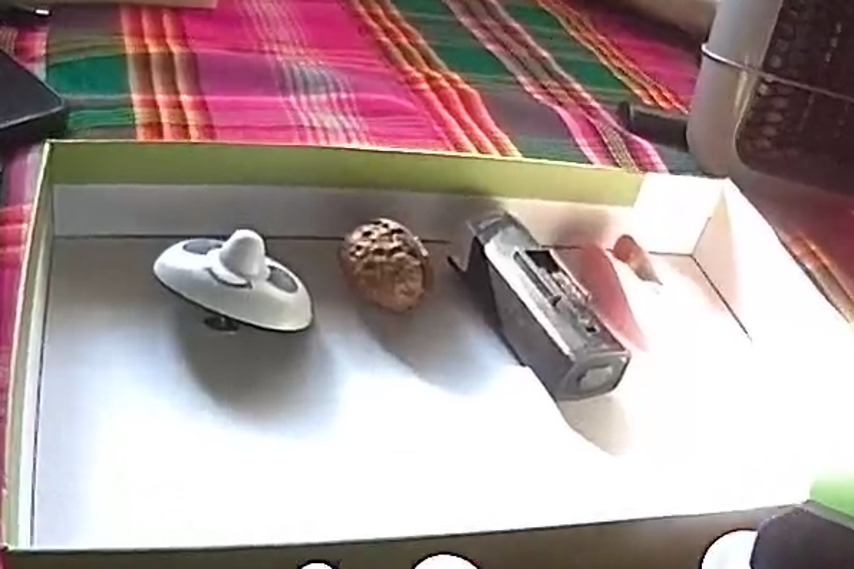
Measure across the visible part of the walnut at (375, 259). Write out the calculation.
True span ≈ 2.8 cm
Opposite edges: (342, 242), (428, 286)
Span in pixels = sqrt((428 - 342)^2 + (286 - 242)^2) = 97 px
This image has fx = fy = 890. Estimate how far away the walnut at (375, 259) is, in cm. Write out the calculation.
Distance = focal length * true span / span in pixels = 890 * 2.8 / 97 = 25.7 cm
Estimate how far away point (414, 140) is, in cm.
35.8
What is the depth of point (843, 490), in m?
0.146
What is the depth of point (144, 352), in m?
0.237
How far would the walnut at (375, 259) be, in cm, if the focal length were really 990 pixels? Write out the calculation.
Distance = focal length * true span / span in pixels = 990 * 2.8 / 97 = 28.6 cm
